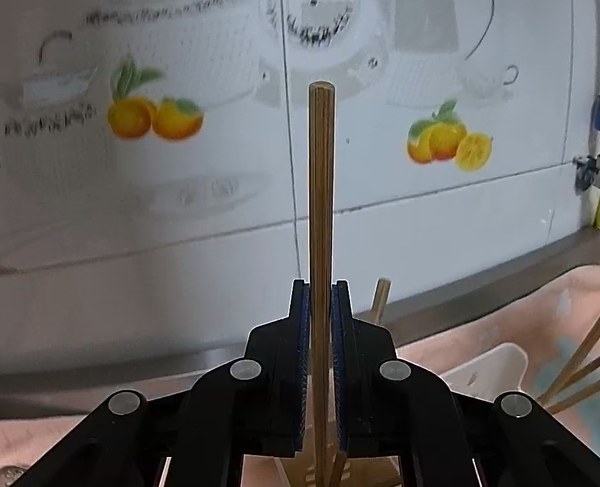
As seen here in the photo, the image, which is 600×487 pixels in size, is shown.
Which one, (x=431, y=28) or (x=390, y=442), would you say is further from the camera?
(x=431, y=28)

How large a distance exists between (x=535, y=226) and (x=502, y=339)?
0.144m

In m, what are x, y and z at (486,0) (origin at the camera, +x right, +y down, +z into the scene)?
(0.162, -0.208, 0.266)

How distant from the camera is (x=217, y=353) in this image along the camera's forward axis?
0.334 m

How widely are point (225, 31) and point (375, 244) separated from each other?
0.708ft

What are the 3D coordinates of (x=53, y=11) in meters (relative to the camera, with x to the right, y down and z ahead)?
(-0.163, -0.142, 0.183)

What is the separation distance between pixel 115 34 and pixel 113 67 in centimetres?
2.2

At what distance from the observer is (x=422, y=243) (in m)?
0.361

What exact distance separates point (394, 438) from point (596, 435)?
41.4cm

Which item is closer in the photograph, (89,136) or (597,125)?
(89,136)

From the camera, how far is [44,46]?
0.631 ft

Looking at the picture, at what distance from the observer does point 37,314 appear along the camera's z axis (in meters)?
0.275

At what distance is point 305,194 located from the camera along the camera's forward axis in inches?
11.81

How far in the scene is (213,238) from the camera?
0.294m

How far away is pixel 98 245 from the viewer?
0.267 metres

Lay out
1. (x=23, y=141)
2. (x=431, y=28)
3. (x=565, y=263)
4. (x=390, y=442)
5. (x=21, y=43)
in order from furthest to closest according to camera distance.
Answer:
(x=565, y=263) → (x=431, y=28) → (x=23, y=141) → (x=21, y=43) → (x=390, y=442)

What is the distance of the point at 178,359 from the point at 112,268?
10.2cm

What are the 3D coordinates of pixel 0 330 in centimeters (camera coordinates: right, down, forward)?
(-26.5, 8.7, 26.9)

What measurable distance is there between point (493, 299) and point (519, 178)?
0.137 meters

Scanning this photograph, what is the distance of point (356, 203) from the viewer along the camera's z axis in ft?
1.044

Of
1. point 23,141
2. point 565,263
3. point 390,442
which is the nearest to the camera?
point 390,442

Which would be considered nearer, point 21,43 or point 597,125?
point 21,43

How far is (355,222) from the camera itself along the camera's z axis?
0.326m
